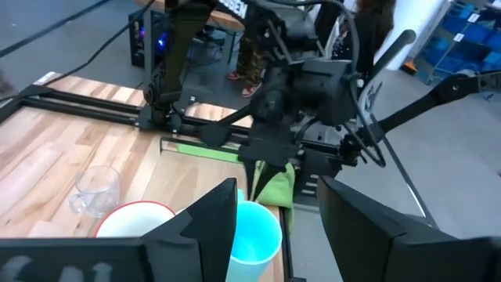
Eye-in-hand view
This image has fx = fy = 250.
The alignment correction needed for the white mug located at (135, 219) in the gripper's frame is 14.1 cm left and 11.8 cm down.
Ignoring sideways offset, the white mug located at (135, 219) is ahead of the fingertips along the gripper's axis by 13.5 cm.
